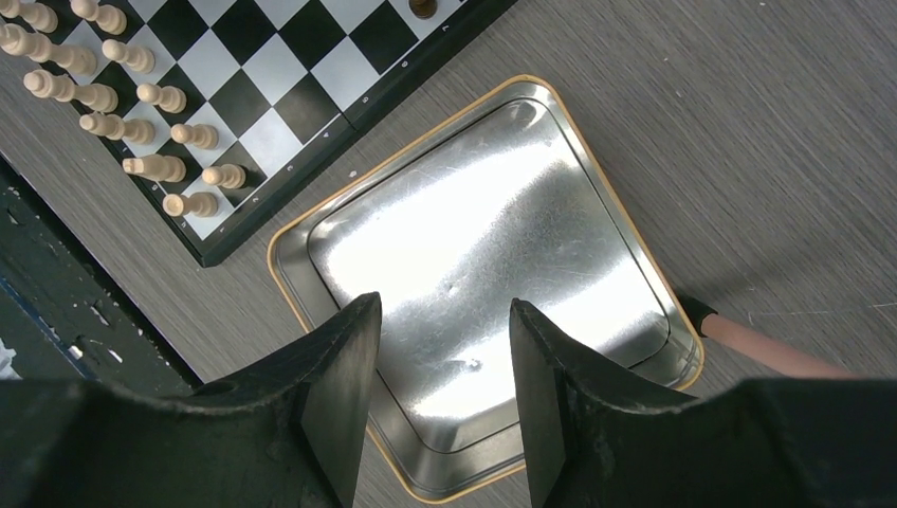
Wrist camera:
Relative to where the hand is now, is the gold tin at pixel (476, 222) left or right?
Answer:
Right.
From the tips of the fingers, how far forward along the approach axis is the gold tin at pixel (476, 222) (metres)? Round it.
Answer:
0.12 m.
